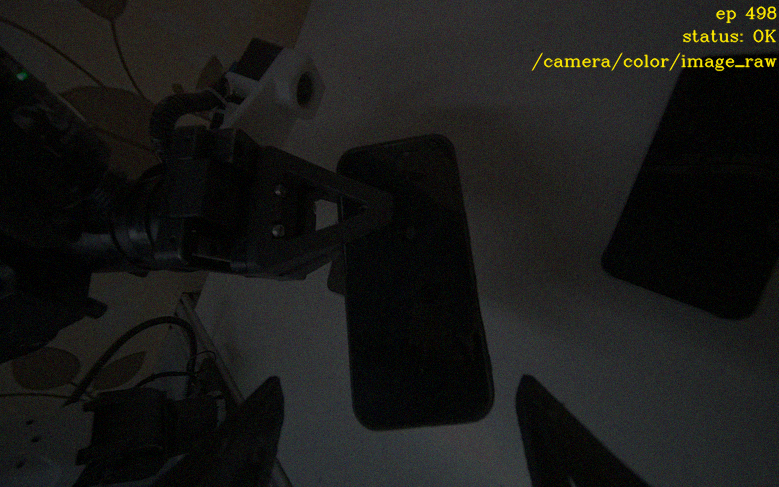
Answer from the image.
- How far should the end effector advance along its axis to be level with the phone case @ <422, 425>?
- 2.2 cm
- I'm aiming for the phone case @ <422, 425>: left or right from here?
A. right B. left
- A
